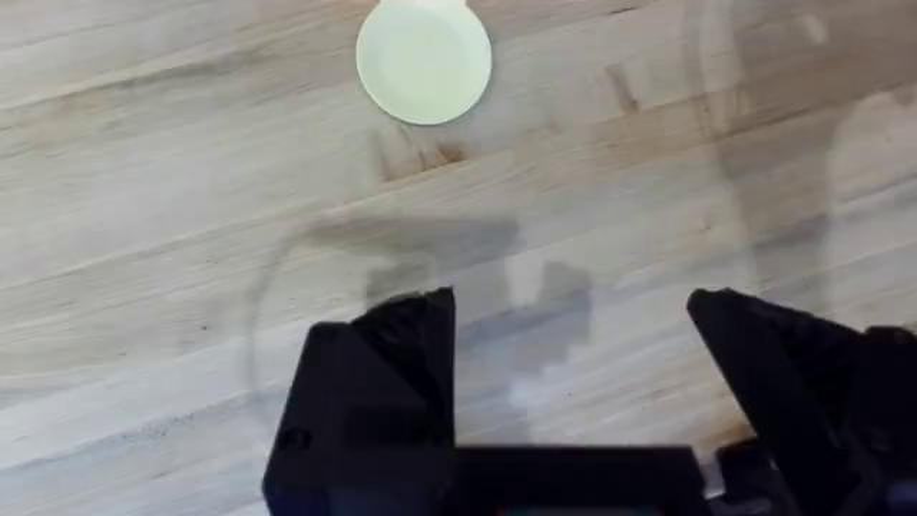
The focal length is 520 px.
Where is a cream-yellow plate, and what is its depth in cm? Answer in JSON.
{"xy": [424, 62], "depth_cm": 44.6}
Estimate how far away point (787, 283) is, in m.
0.486
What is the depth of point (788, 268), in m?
0.486
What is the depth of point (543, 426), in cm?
46.4
